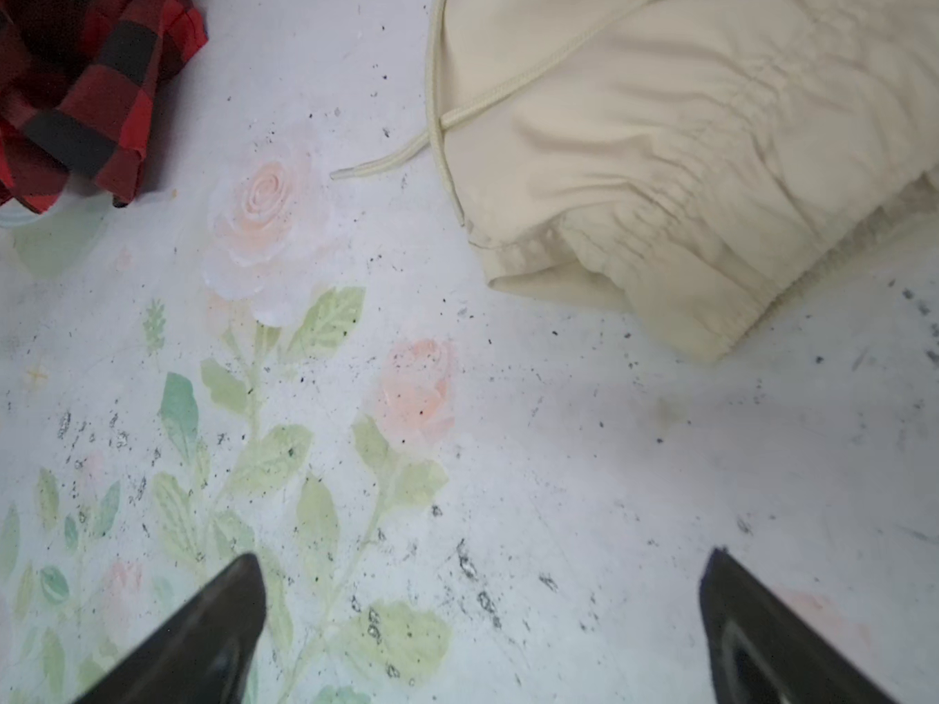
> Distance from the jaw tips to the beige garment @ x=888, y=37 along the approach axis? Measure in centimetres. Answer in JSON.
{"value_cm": 6.3}
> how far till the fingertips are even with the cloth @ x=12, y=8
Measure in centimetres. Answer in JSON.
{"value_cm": 26.5}
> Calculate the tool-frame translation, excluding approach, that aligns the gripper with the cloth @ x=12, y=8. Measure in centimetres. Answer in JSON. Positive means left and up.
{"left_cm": 27.6, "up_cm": 11.3}
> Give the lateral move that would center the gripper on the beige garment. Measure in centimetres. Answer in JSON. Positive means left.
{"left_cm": -9.8}
